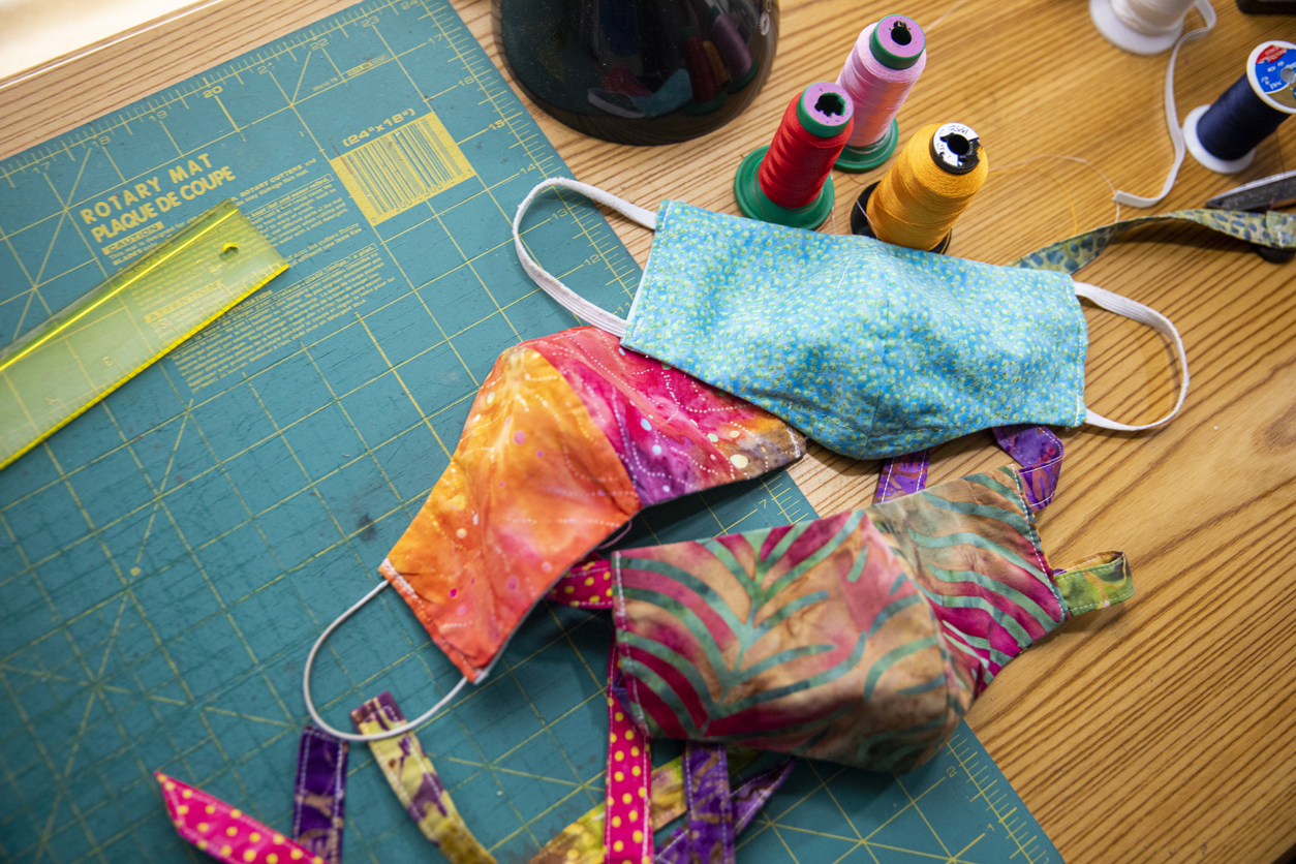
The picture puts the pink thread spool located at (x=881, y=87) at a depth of 38.4 cm.
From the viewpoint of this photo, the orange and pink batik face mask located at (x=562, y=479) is 34.3 cm away.
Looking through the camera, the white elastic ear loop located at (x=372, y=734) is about 34.6 cm away.
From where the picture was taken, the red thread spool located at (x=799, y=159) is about 36.9 cm away.
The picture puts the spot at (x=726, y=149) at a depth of 42.6 cm.
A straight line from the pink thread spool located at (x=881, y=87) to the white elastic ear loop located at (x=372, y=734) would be 33.7 cm long.
